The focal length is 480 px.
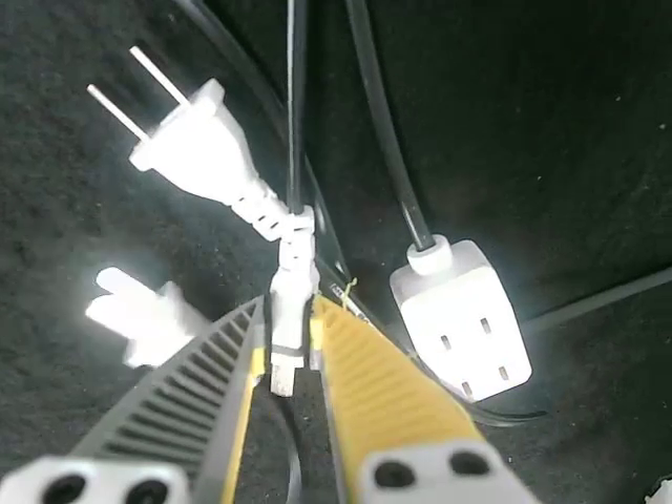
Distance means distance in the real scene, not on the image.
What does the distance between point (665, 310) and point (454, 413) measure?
11.0cm

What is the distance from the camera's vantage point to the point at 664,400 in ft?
0.590

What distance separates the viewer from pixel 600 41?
0.386 ft

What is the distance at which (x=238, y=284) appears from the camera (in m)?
0.139

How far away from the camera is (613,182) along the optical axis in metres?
0.135

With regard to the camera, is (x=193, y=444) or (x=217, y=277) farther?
(x=217, y=277)

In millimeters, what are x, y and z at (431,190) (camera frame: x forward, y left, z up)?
(132, -29, 15)

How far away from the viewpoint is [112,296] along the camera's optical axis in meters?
0.138

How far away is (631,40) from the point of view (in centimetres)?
11.8

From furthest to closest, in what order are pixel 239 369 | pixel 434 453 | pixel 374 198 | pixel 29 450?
pixel 29 450 > pixel 374 198 > pixel 239 369 > pixel 434 453

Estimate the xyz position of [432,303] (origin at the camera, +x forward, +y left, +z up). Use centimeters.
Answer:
(13.2, -3.0, -1.6)

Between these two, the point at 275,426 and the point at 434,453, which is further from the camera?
the point at 275,426

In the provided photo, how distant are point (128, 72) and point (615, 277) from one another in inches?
5.93

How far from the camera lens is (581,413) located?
0.590 ft

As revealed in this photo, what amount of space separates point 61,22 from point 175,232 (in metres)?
0.054

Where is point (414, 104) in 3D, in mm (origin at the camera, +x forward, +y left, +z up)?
(121, -23, 36)

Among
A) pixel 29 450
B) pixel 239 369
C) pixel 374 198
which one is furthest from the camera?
pixel 29 450

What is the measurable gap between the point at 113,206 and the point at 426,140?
0.273 feet

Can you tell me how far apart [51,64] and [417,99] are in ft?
0.279

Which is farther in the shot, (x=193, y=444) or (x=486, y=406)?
(x=486, y=406)

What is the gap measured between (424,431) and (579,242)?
87 millimetres

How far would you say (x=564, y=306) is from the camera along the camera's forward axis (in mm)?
153

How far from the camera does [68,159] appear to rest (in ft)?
0.384
